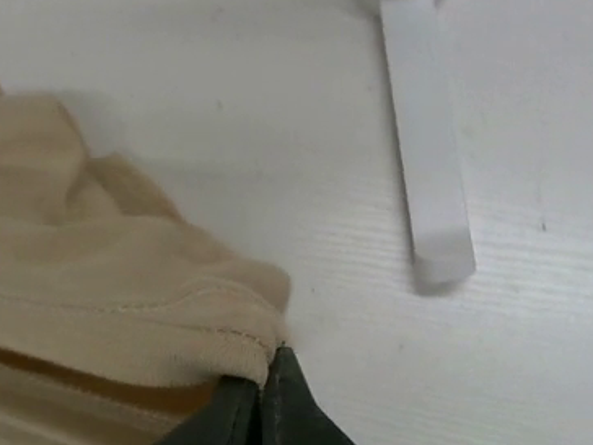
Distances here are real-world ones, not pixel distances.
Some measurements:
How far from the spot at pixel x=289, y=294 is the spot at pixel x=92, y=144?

151 mm.

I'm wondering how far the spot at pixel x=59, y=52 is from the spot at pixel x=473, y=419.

324 mm.

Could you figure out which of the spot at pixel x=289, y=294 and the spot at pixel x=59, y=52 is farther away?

The spot at pixel x=59, y=52.

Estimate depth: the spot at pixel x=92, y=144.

387 mm.

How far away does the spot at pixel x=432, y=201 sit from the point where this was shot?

337 mm.

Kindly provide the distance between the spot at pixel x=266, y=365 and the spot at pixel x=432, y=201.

226 mm.

